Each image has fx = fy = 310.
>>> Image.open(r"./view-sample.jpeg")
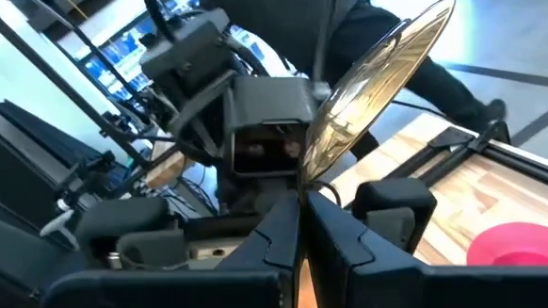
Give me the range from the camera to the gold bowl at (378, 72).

0.10 m.

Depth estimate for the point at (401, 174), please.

0.60 m.

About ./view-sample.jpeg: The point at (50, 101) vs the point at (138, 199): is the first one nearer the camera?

No.

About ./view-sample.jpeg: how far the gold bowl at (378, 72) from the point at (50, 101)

4.39 m.

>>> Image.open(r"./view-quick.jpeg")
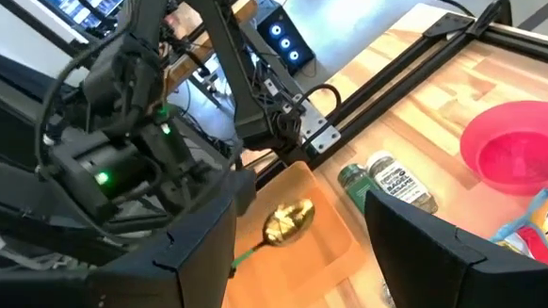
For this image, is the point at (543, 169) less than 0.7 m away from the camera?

Yes.

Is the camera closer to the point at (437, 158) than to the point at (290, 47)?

Yes.

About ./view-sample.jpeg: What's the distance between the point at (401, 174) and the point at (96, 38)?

4.66 m.

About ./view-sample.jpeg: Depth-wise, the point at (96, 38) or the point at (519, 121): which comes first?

The point at (519, 121).

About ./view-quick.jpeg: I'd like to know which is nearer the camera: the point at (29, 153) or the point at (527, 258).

The point at (527, 258).

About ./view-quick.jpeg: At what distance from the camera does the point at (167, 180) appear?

0.32 m.

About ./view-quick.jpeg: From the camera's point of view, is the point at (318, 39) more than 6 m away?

No.

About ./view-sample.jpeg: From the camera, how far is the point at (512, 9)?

2.42 m.

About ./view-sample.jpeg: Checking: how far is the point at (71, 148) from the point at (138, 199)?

4.26 m.

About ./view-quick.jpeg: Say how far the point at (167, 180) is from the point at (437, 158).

0.37 m.

